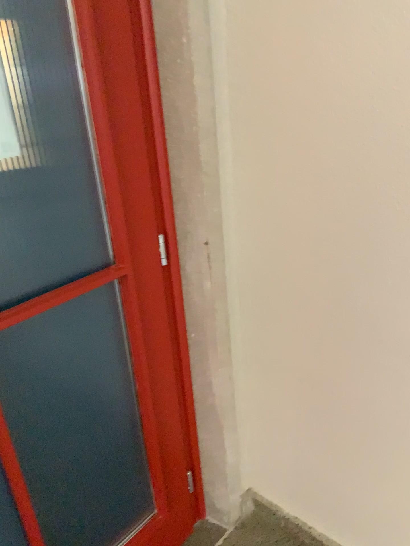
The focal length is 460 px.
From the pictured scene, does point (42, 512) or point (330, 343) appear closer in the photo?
point (42, 512)

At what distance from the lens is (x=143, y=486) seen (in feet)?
4.64

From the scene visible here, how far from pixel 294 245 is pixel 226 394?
2.02ft

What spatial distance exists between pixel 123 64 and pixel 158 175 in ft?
0.92

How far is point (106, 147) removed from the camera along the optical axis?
1.01m

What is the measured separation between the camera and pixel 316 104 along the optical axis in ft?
3.44

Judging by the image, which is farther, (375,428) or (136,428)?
(136,428)

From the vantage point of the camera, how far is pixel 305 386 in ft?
4.48

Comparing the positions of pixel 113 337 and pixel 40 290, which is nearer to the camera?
pixel 40 290

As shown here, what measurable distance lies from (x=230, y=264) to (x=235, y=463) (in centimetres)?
78

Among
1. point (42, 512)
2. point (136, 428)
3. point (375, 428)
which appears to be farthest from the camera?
point (136, 428)

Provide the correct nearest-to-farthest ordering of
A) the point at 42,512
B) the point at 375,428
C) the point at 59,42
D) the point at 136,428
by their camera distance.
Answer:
the point at 59,42, the point at 42,512, the point at 375,428, the point at 136,428

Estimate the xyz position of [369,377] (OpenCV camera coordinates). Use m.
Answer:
(0.43, 0.29, 1.20)

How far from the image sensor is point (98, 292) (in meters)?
1.17

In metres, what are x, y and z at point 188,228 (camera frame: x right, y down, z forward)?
(-0.04, -0.10, 1.23)

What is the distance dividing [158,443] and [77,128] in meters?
0.96

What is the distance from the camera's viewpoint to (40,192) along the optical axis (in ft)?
3.29

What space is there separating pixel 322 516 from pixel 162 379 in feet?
2.39

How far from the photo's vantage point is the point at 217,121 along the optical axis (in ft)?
3.95

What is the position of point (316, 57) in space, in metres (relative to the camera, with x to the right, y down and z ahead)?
(0.25, -0.46, 1.00)

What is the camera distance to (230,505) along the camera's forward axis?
1.70m

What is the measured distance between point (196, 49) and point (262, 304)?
28.4 inches

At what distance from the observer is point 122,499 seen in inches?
53.8
